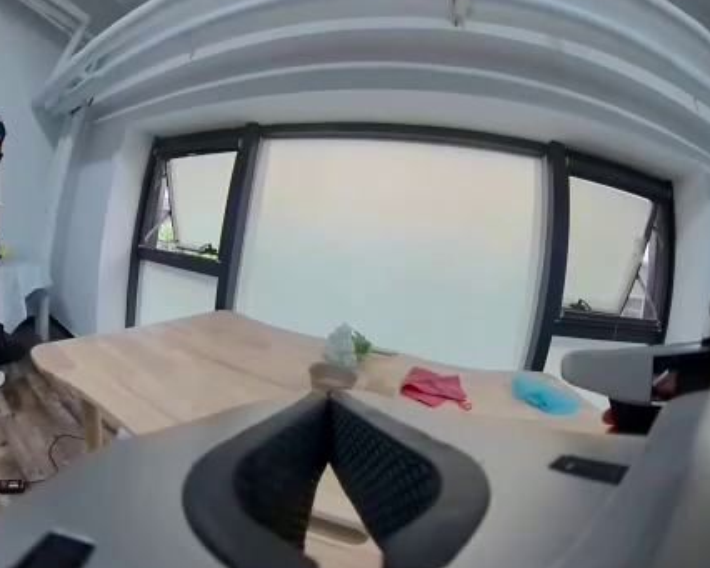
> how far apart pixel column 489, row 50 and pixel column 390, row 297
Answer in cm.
Around 119 cm, point to point.
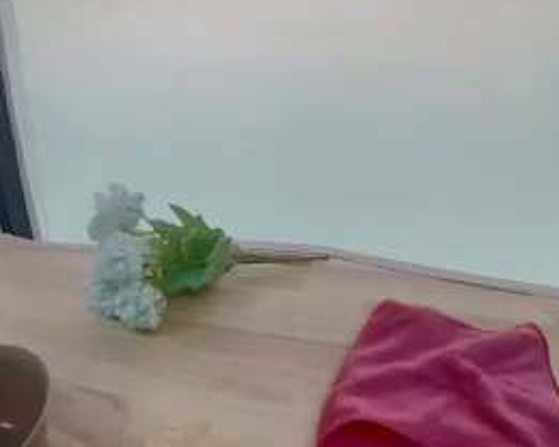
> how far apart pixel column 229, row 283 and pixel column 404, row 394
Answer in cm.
Around 20 cm, point to point.
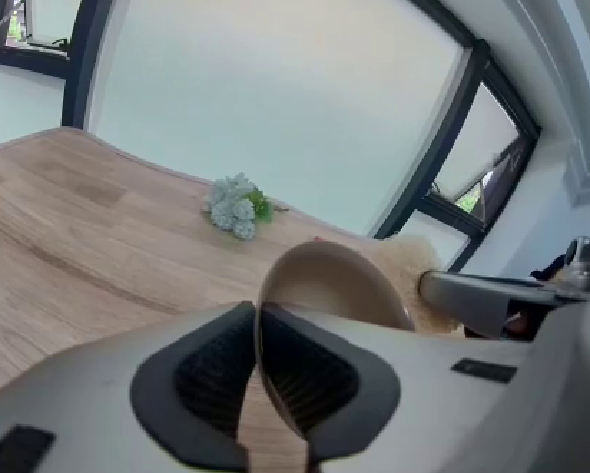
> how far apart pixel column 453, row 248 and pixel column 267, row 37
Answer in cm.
Around 179 cm, point to point.
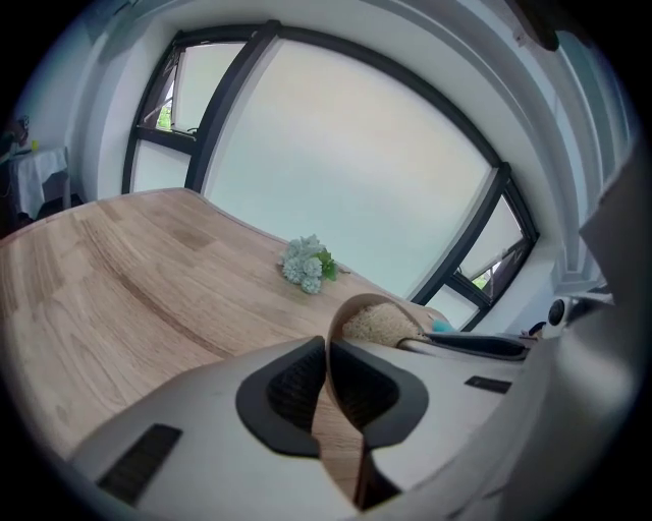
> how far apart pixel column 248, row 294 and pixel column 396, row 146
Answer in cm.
Around 91 cm, point to point.
